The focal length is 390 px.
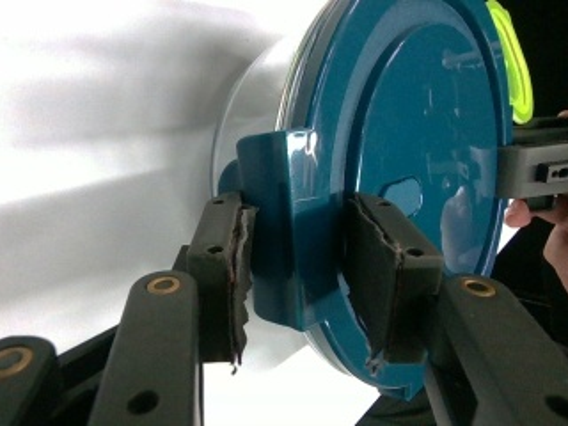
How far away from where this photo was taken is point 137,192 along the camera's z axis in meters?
0.141

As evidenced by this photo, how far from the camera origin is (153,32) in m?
0.158

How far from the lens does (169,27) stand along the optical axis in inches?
6.46

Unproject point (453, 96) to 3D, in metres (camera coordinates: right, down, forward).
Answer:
(0.068, -0.047, 0.158)

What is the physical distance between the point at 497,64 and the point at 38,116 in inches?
7.59

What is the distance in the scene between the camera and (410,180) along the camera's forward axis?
0.458ft

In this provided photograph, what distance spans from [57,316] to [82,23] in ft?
0.342

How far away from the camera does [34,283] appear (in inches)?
4.43

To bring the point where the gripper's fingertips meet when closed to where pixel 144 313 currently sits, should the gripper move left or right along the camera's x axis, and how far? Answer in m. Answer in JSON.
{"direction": "left", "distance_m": 0.026}

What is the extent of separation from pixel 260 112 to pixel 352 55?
85 mm

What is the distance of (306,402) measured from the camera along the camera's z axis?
0.598 ft

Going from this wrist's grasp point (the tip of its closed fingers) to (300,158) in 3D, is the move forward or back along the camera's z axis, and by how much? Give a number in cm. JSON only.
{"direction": "back", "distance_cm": 2.1}

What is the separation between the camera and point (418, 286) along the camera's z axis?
0.245ft

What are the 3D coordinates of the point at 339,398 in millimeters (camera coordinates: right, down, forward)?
(29, 95, 199)

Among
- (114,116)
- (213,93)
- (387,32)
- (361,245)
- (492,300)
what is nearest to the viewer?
(492,300)

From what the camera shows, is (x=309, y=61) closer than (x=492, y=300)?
No

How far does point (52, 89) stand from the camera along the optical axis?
0.126m

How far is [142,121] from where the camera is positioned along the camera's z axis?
0.484 feet

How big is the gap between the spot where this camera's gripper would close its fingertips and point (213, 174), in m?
0.065

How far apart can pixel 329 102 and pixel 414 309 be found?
0.175 ft

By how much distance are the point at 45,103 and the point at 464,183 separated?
17.0cm

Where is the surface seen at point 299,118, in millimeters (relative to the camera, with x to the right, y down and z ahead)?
(4, -24, 96)

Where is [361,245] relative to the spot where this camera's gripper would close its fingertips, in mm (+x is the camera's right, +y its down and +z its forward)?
(15, 0, -21)

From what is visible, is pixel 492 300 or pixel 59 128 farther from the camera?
pixel 59 128

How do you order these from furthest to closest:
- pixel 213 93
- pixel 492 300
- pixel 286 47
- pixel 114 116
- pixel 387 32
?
1. pixel 286 47
2. pixel 213 93
3. pixel 114 116
4. pixel 387 32
5. pixel 492 300

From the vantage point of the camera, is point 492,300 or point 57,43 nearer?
point 492,300

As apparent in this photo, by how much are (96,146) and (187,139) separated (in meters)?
0.038
